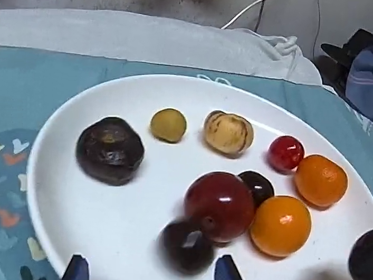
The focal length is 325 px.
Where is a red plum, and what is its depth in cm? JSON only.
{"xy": [219, 206], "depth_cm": 17.5}
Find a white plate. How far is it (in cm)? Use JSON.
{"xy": [119, 267], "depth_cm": 16.9}
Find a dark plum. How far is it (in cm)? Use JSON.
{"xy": [186, 248], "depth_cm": 15.9}
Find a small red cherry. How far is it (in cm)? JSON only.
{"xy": [285, 153], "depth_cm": 24.6}
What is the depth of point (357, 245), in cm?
14.0
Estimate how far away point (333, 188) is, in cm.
22.0
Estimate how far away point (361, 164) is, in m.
0.279
